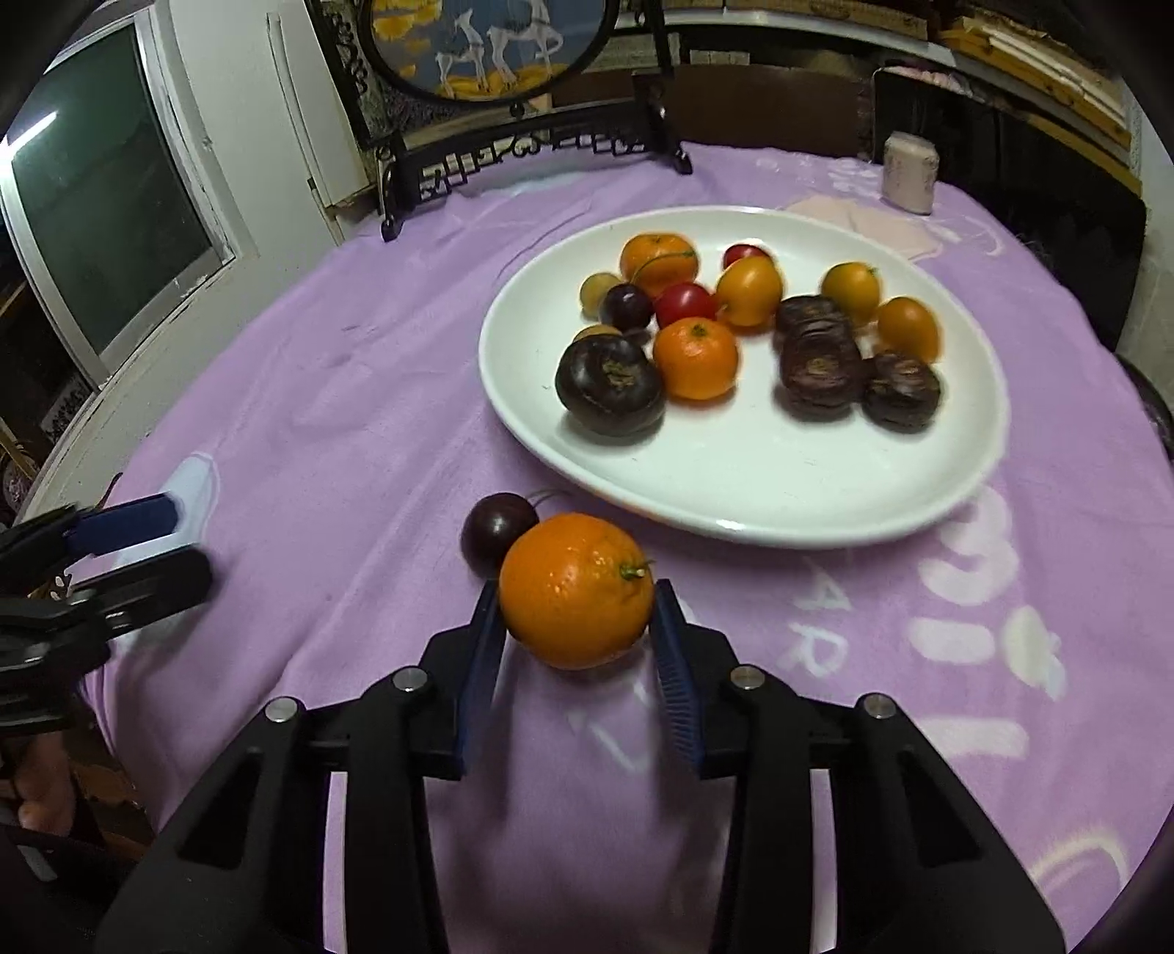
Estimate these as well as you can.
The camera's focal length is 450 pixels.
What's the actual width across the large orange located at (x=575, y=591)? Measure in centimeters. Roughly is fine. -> 4 cm
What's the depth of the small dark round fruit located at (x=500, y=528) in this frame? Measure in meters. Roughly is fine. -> 0.14 m
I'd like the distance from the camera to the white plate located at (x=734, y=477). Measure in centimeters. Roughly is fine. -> 16 cm
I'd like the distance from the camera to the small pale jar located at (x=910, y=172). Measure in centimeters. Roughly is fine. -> 30 cm
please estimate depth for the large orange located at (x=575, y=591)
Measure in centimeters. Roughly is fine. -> 10 cm
